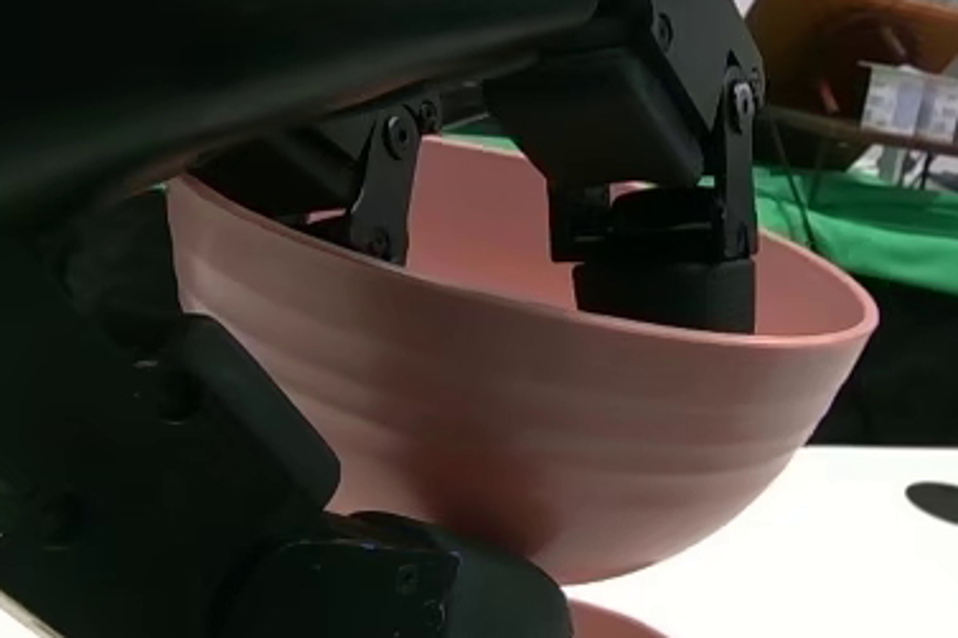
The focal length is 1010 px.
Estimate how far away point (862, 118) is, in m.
0.984
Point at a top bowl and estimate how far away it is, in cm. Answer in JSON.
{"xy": [580, 441], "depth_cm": 12.9}
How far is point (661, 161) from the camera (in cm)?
13.7
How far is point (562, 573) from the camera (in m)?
0.147
